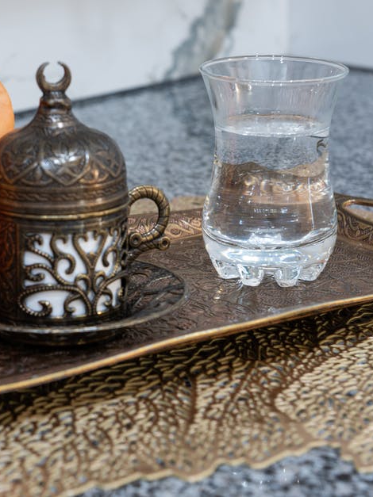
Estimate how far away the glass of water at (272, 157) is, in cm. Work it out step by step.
Endpoints: (281, 55), (281, 286)
Actual size ≈ 14.2 cm
Size in the image = 286 - 55 = 231 px
Focal length ≈ 950 px
Distance = focal length · actual size / size in the image = 950 · 14.2 / 231 = 58.4 cm
